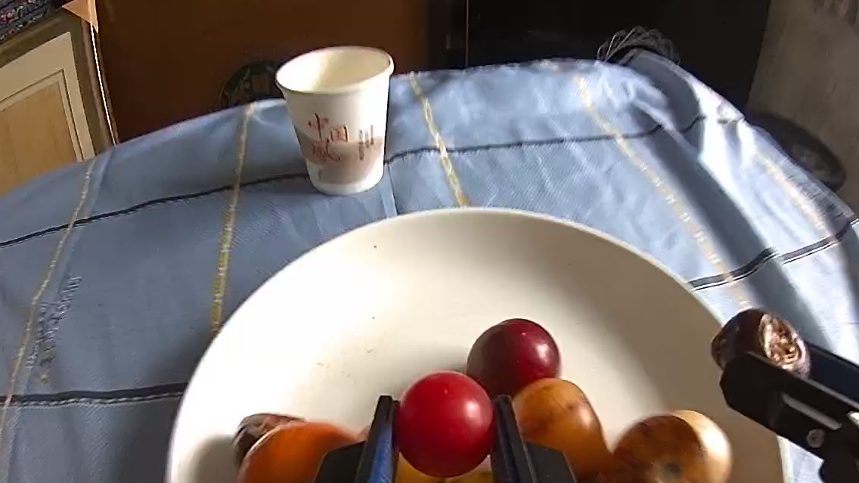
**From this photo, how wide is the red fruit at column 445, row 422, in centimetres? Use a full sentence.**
Side to side, the width of the red fruit at column 445, row 422 is about 2.4 cm.

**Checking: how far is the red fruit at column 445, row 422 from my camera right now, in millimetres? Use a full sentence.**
In camera coordinates, the red fruit at column 445, row 422 has a depth of 107 mm.

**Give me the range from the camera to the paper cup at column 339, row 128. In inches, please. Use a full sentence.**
The paper cup at column 339, row 128 sits 10.3 in from the camera.

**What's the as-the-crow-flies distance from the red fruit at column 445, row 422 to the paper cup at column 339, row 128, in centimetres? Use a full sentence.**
A straight line from the red fruit at column 445, row 422 to the paper cup at column 339, row 128 would be 21.3 cm long.

